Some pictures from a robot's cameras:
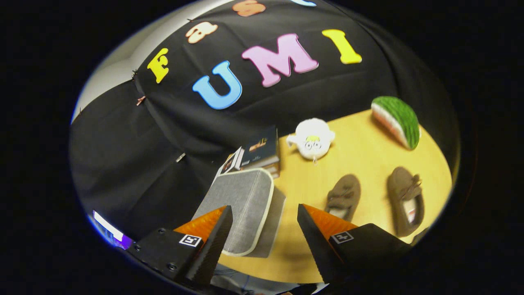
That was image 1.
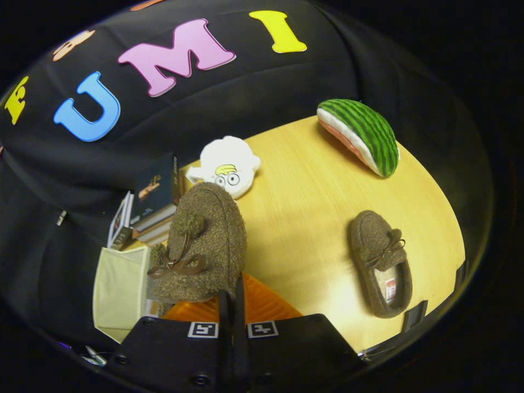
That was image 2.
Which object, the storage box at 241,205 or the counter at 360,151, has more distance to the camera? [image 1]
counter
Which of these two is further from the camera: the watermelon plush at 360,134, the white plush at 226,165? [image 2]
white plush
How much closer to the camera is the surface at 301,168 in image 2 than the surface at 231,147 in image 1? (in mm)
577
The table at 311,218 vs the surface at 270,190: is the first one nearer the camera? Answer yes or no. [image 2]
Yes.
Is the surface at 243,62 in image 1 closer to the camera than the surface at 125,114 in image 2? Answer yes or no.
No.
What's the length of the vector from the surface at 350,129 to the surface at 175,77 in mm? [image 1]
1192
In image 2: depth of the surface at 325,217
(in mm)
365
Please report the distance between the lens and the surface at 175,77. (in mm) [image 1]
668
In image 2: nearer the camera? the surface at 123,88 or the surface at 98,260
surface at 123,88
